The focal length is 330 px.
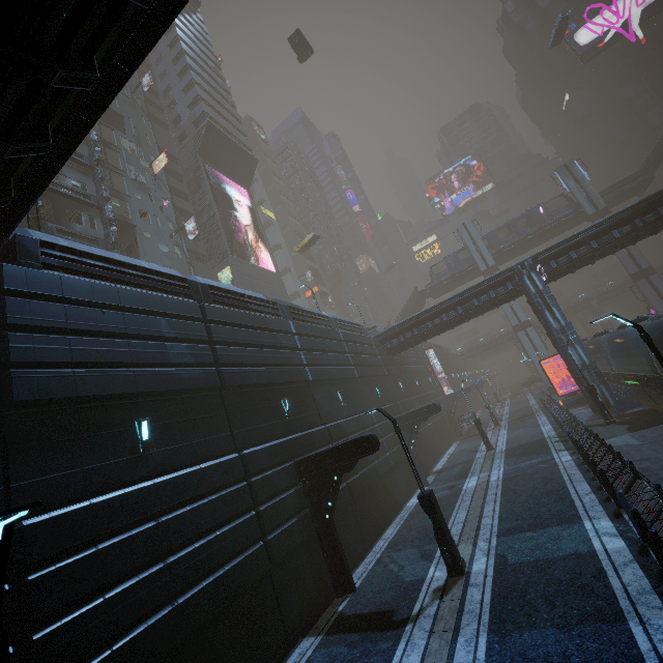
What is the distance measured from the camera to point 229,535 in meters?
9.73

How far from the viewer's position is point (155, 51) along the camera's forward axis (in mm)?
47750

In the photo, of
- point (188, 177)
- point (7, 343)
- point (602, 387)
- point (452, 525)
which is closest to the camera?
point (7, 343)

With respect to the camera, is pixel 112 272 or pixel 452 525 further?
pixel 452 525

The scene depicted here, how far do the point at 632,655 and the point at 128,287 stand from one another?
597 inches

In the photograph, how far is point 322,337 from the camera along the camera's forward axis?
69.0 ft

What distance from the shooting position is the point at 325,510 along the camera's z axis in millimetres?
12758

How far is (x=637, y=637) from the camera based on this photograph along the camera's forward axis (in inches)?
242

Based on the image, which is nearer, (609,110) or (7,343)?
(7,343)

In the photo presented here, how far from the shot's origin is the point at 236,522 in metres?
10.1

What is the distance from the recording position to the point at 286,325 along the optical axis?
17859mm

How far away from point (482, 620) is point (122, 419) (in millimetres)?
10482

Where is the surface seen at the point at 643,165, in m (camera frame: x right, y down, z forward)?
(39.51, -21.03, 41.94)

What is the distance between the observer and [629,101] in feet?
219

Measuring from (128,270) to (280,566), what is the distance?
11265 millimetres

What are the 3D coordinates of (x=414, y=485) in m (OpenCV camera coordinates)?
(5.76, 10.63, 22.91)

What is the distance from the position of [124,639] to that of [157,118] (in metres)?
53.1

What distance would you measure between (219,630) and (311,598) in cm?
389

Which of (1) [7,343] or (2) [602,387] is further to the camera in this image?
(2) [602,387]

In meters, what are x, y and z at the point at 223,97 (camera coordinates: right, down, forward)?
(-16.03, -34.60, 49.09)

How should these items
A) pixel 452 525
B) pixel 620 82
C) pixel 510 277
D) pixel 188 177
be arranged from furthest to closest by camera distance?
1. pixel 620 82
2. pixel 188 177
3. pixel 510 277
4. pixel 452 525

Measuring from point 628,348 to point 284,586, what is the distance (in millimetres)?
24046

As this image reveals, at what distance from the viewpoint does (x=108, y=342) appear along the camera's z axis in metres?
9.34
